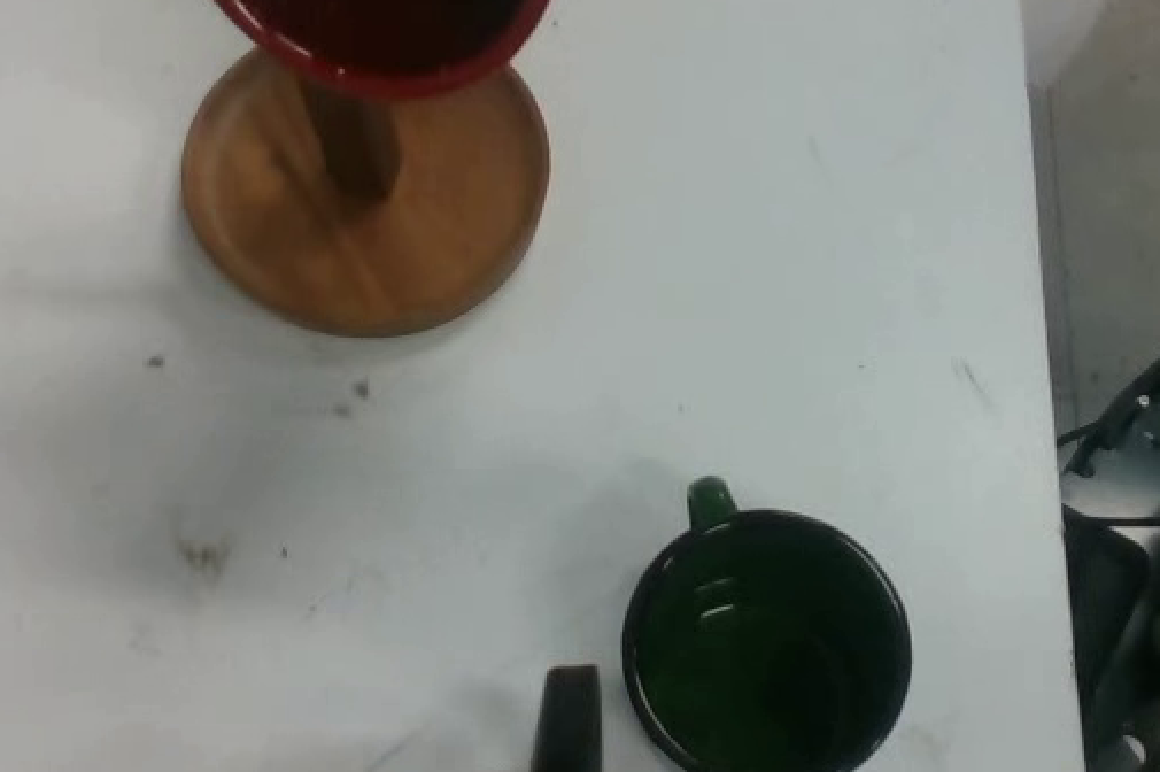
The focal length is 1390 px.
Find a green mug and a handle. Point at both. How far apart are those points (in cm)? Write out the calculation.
Green mug: at (768, 653), depth ≈ 50.9 cm
Handle: at (710, 504), depth ≈ 46.7 cm
Difference across the image ≈ 6.1 cm
Depth difference = 50.9 - 46.7 = 4.2 cm
Total distance = √(difference across the image² + depth difference²) = √(6.1² + 4.2²) = 7.4 cm
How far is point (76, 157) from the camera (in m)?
0.583
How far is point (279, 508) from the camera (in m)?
0.529
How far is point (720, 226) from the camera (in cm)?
58.4
